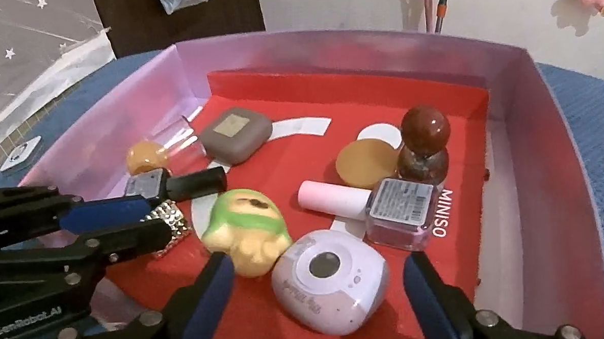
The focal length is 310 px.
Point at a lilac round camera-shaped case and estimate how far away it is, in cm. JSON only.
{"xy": [332, 281], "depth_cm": 12.4}
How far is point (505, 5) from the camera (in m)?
0.91
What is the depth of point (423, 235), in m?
0.14
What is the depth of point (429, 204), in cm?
15.1
